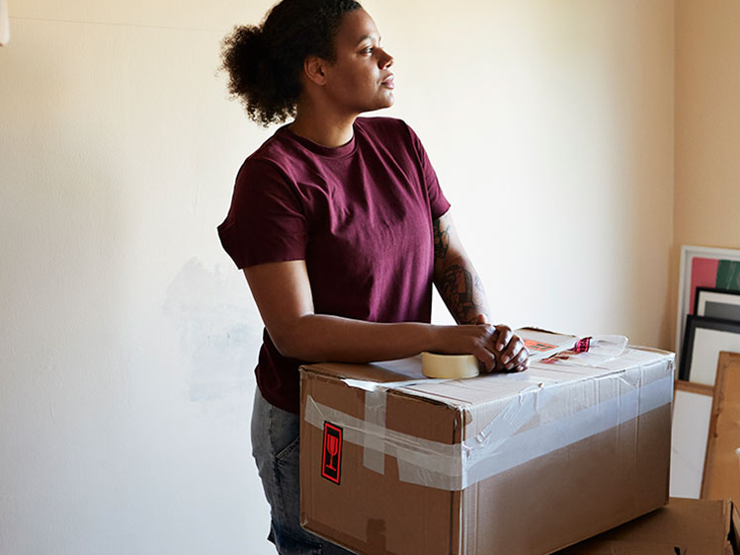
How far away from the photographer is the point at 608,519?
4.62 feet

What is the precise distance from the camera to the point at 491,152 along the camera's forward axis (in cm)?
258

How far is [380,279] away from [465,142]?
1054 mm

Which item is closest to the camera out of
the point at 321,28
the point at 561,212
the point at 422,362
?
the point at 422,362

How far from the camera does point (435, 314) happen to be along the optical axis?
2.46 m

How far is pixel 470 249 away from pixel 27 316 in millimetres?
1182

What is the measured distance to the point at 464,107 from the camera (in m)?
2.50

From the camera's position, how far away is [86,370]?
1936 millimetres

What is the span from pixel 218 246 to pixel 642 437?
1052 millimetres

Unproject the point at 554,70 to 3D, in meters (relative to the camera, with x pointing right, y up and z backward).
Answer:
(0.56, 0.62, -2.74)

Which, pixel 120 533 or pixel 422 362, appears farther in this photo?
pixel 120 533

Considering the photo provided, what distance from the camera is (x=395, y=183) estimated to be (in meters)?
1.64

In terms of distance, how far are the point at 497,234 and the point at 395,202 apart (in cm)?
104

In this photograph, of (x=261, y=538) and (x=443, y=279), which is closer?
(x=443, y=279)

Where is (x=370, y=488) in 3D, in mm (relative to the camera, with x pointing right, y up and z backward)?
(3, -296, -1299)

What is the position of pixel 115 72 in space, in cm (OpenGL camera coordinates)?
(-52, 42, -191)

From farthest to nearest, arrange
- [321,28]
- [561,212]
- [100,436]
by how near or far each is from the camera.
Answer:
[561,212]
[100,436]
[321,28]

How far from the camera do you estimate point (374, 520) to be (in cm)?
130

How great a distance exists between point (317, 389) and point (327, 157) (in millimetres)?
428

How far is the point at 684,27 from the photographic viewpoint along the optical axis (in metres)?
3.08

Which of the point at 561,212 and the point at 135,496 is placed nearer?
the point at 135,496

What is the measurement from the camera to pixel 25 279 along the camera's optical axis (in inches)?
72.8

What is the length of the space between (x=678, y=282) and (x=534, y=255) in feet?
2.40
